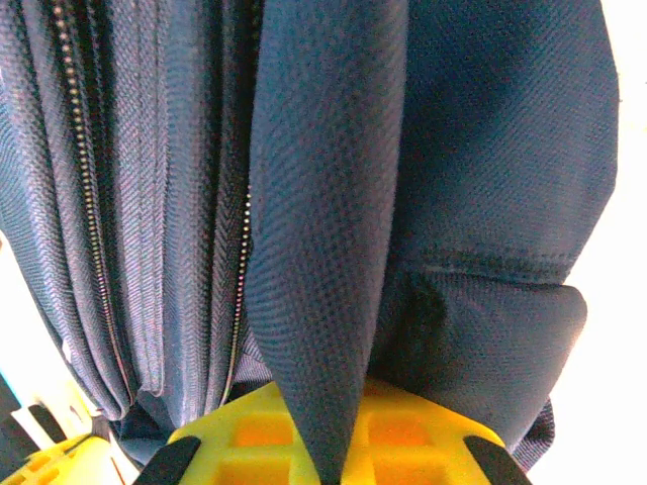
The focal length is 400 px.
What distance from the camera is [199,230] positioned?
90 mm

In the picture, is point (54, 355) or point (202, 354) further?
point (54, 355)

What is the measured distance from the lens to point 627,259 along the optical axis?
0.348ft

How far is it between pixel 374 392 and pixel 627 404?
0.092 meters

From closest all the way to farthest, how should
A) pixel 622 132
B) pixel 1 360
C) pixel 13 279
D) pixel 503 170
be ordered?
1. pixel 503 170
2. pixel 622 132
3. pixel 13 279
4. pixel 1 360

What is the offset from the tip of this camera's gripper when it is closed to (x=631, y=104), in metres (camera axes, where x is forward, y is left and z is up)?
(0.002, -0.073, 0.069)

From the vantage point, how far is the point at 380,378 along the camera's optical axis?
9.0 centimetres

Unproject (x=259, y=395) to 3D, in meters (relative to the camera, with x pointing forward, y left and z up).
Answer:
(0.077, 0.013, -0.029)

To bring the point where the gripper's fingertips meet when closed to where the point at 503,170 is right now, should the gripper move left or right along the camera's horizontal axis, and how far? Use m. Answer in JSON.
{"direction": "right", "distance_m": 0.031}

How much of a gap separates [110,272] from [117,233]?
14 millimetres

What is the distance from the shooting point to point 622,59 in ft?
0.308

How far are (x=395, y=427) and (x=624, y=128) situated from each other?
9.2 cm

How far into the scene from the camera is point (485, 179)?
72mm

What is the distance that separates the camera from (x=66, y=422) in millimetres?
519

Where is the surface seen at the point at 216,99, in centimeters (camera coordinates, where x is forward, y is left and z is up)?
(7.5, 2.1, 2.8)

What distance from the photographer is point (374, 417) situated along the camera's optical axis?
0.070 m

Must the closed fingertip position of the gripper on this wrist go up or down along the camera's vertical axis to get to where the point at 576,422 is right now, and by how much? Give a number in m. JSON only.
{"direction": "down", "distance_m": 0.023}

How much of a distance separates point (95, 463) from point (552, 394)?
25.0 cm

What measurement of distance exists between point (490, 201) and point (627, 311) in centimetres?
7.1

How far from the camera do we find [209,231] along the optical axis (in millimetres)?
90

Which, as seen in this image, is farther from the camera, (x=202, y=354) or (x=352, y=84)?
(x=202, y=354)

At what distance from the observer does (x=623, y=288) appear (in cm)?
10.9

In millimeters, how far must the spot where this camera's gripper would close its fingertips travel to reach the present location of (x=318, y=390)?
34

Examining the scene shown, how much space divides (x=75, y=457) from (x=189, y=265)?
0.699 ft

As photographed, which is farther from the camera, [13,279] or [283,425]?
[13,279]

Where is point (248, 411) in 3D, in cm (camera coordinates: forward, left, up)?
(7.1, 1.4, -3.0)

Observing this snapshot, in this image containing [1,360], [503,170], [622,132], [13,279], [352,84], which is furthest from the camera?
[1,360]
